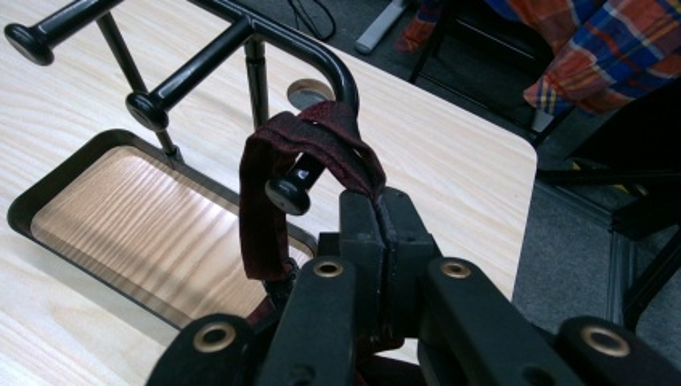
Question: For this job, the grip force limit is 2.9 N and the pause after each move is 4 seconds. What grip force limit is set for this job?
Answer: The grip force limit is 2.9 N.

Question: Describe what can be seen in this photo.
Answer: A black gripper reaches toward a black metal stand with rounded pegs, which stands on a pale wooden table. A dark maroon fabric strap is looped over one of the pegs, and the stand has a wood-topped tray at its base. Behind the table there is a dark carpeted floor and some orange and blue plaid fabric.

Question: Give me the depth of the point at (309, 298). [centimetres]
Answer: 6.3

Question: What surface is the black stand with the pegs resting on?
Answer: A light wood-grain tabletop

Question: Which lies at the greater depth: the point at (633, 312) or the rack seen at (241, 37)?
Answer: point at (633, 312)

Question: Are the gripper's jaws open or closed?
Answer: Closed

